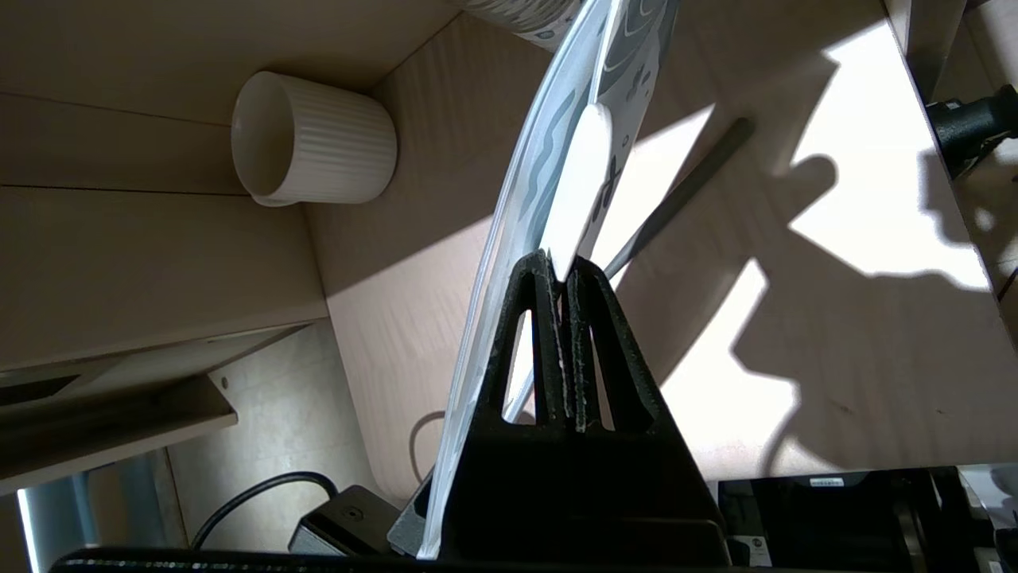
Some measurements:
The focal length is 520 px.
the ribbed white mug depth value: 0.391 metres
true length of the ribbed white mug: 0.138 metres
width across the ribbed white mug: 0.093 metres
